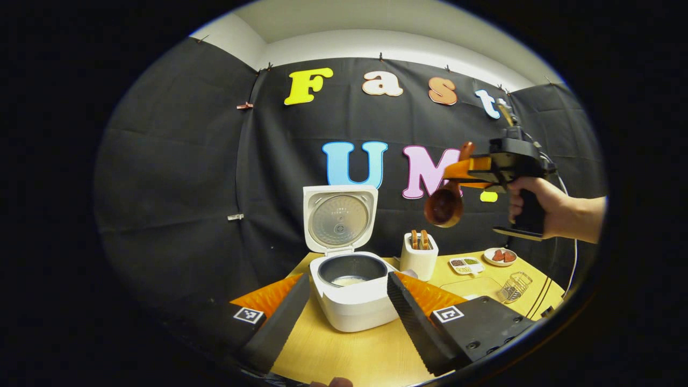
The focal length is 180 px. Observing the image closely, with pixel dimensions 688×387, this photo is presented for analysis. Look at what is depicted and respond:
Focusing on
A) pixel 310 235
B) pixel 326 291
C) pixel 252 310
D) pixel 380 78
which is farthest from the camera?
pixel 380 78

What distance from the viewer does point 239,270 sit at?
2.541 feet

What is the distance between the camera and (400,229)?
851mm

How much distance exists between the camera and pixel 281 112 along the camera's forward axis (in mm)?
833

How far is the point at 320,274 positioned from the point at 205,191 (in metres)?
0.694

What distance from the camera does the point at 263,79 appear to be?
2.620ft

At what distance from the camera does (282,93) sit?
0.818 metres

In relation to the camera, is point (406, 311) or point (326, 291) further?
point (326, 291)

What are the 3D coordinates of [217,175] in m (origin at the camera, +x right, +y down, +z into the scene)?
(-0.649, -0.120, 0.704)

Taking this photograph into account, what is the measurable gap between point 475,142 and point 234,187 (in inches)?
55.06

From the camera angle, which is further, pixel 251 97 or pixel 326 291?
pixel 251 97

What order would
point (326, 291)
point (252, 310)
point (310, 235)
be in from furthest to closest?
point (310, 235) > point (326, 291) > point (252, 310)

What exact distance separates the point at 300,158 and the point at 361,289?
752 mm

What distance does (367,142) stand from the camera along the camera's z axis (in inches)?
32.29

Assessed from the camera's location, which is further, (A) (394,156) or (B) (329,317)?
(A) (394,156)

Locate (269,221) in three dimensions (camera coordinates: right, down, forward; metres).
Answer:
(-0.417, 0.162, 0.884)

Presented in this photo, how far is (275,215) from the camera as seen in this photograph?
88.9 cm

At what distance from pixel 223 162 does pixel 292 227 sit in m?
0.559

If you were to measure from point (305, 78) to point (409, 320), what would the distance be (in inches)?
46.71

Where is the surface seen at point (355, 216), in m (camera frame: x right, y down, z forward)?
(0.034, 0.075, 0.556)

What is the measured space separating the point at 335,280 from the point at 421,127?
900mm

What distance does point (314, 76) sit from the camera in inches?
31.54

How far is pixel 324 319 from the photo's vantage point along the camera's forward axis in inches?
14.64
